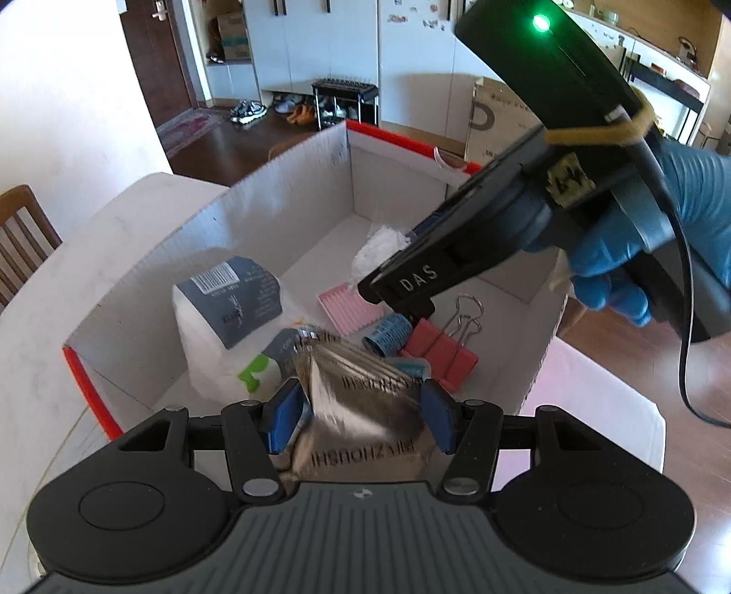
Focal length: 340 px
The estimated depth of point 209,95 from the camera is 2294 mm.
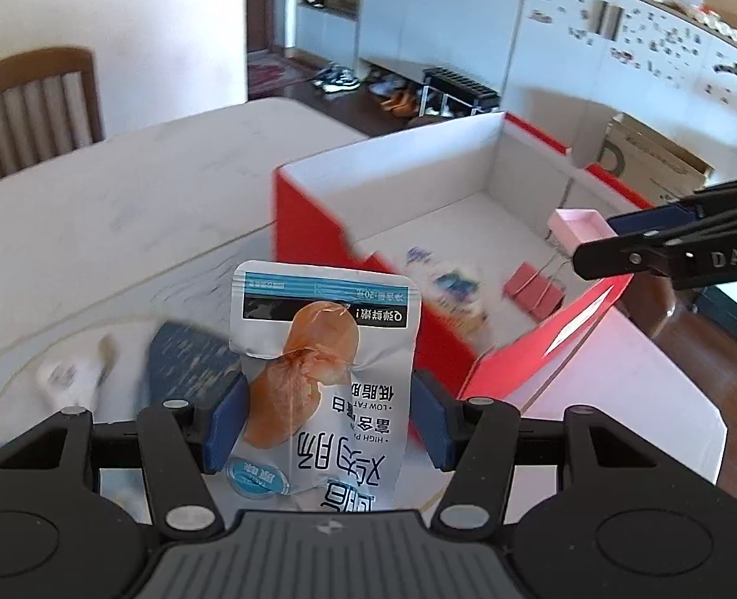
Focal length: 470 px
The estimated depth of point 223,80 from the camera is 1160 mm.
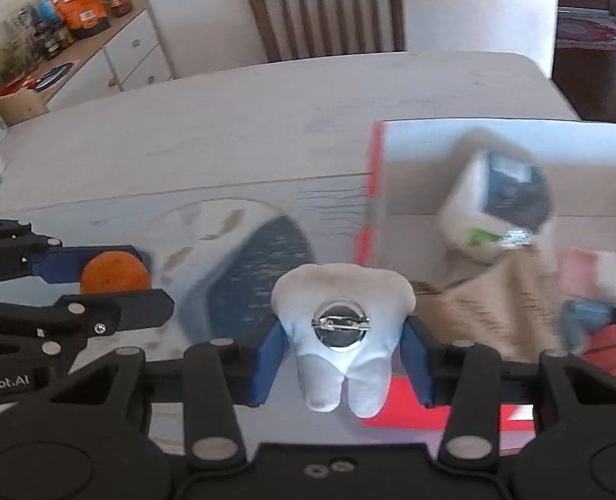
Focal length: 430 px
The estimated depth of point 334,278 from the camera is 128 mm.
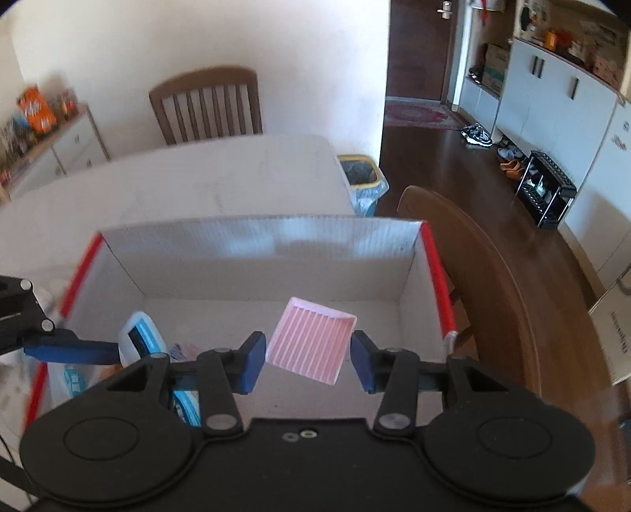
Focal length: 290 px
The estimated depth of point 204,136 from the camera is 1022 mm.
